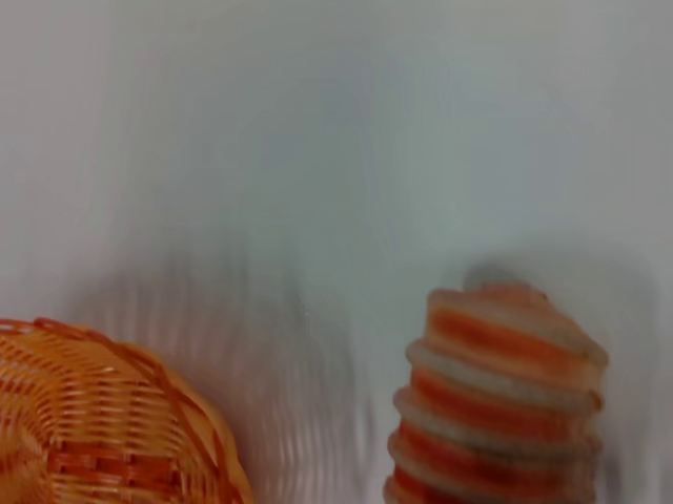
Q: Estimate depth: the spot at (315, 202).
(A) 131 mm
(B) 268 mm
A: B
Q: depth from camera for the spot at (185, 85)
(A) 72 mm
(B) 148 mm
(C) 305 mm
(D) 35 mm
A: C
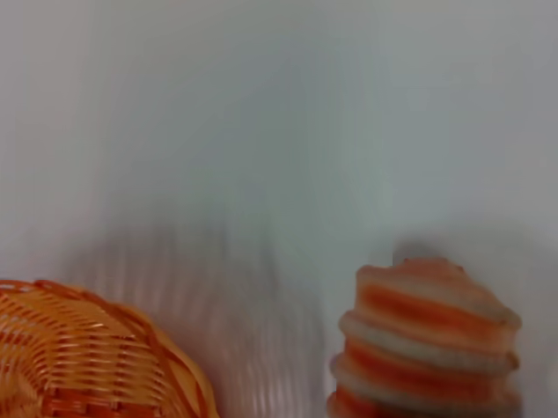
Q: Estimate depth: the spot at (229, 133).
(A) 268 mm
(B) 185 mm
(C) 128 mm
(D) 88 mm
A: A
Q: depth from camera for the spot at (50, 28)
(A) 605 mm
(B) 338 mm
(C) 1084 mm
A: B
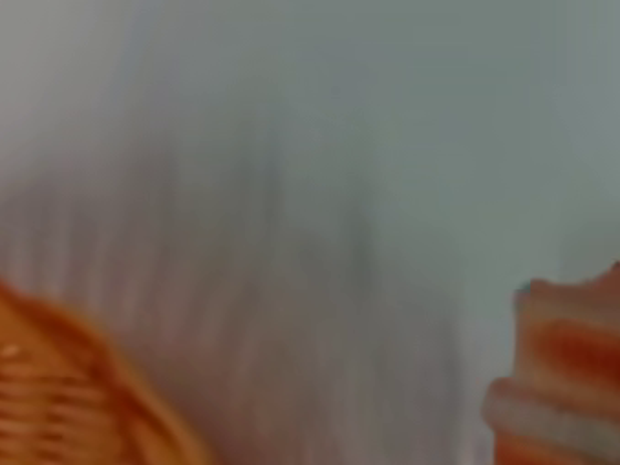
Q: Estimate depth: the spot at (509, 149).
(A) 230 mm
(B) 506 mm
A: A
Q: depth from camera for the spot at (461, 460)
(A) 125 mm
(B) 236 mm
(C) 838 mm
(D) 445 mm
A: B
